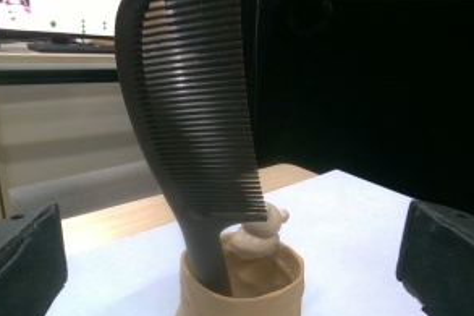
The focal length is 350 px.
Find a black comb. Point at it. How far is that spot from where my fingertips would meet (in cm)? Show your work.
Where the fingertips would meet: at (226, 216), depth ≈ 11.4 cm
Black comb: at (177, 34), depth ≈ 12.8 cm
Ahead = object depth - fingertip depth = 12.8 - 11.4 = 1.4 cm
Right of the fingertips ≈ -1.7 cm
Down from the fingertips ≈ -6.5 cm
Straight-line distance = √(ahead² + right² + down²) = √(1.4² + (-1.7)² + (-6.5)²) = 6.9 cm
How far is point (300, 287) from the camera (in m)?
0.20
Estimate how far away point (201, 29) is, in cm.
12.7
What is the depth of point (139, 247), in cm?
35.1
